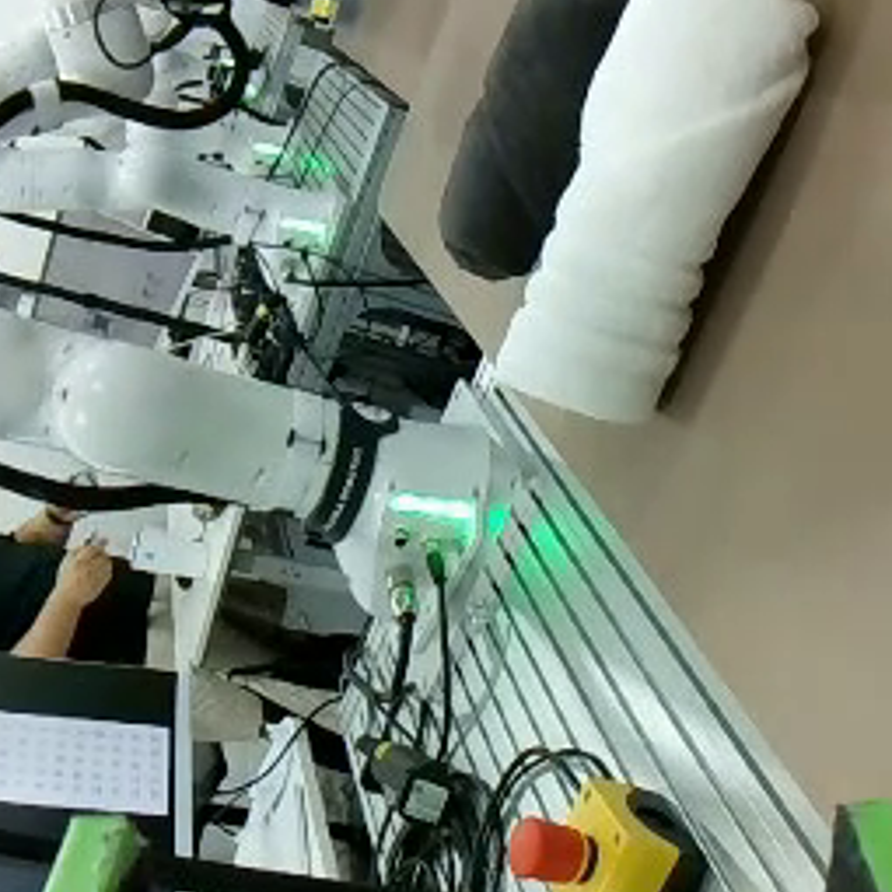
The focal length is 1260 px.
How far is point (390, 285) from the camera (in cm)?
215.7
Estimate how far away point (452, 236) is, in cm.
74.5
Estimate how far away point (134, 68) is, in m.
1.140
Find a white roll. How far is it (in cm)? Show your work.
Position in the image: (701, 71)
Edges: (582, 153), (726, 218)
Span in the image = √((726 − 582)² + (218 − 153)²) = 158 px
Actual span ≈ 7.0 cm
Distance = focal length × actual span / span in the image = 1260 × 7.0 / 158 = 55.8 cm
